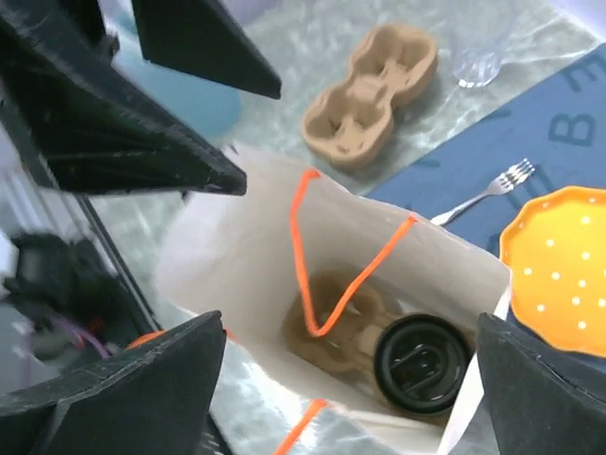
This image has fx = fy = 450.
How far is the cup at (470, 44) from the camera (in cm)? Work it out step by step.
Physical span ≈ 7.8 cm
Edge pixels: (450, 44), (507, 44)
Span in pixels = 507 − 450 = 57 px
Distance = focal length × physical span ÷ span in pixels = 450 × 7.8 ÷ 57 = 61.6 cm
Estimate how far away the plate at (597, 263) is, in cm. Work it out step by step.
Physical span ≈ 19.1 cm
Edge pixels: (593, 189), (593, 354)
Span in pixels = 354 − 189 = 165 px
Distance = focal length × physical span ÷ span in pixels = 450 × 19.1 ÷ 165 = 52.1 cm
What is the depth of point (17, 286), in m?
0.455
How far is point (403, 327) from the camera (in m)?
0.392
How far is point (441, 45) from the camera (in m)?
0.646
